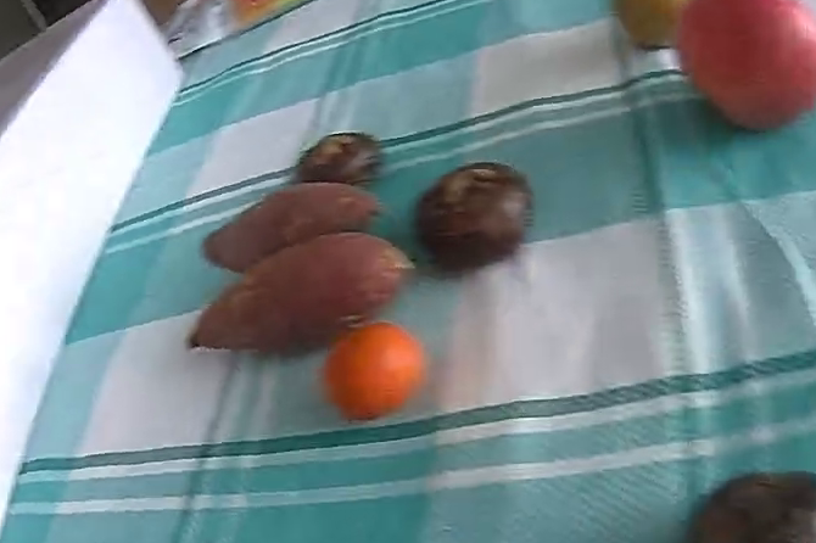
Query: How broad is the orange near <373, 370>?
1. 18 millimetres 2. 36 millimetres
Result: 2
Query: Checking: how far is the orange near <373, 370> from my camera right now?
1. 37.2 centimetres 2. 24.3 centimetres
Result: 2
